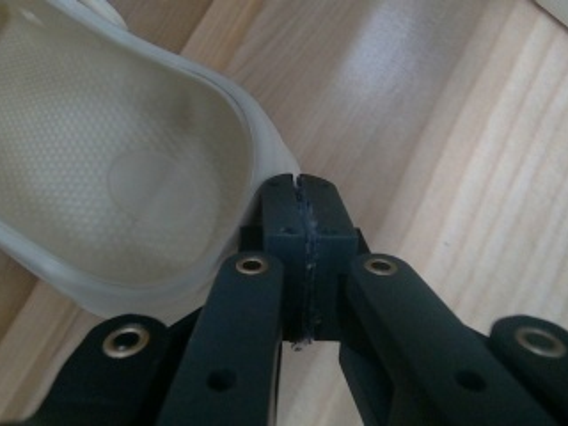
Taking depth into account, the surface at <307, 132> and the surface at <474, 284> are 9.0 cm apart.
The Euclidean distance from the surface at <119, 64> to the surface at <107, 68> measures 0.7 cm.
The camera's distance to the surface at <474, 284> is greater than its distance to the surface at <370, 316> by 7.6 cm.
